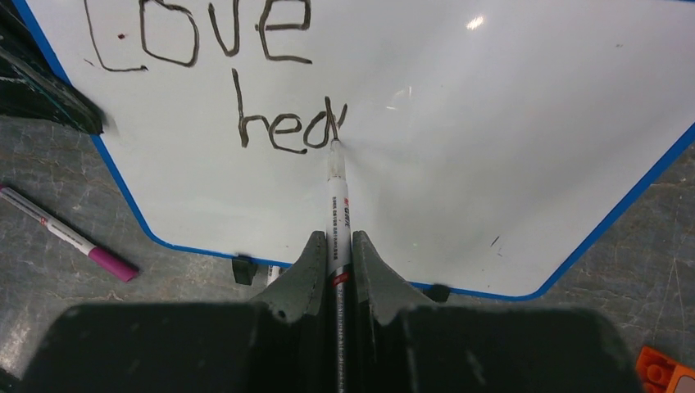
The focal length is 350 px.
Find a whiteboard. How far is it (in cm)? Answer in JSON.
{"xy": [515, 102], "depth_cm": 15.1}
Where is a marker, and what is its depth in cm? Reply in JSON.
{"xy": [109, 262], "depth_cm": 29.5}
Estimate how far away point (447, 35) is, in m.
0.135
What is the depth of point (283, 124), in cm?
17.6
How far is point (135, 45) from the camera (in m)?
0.156
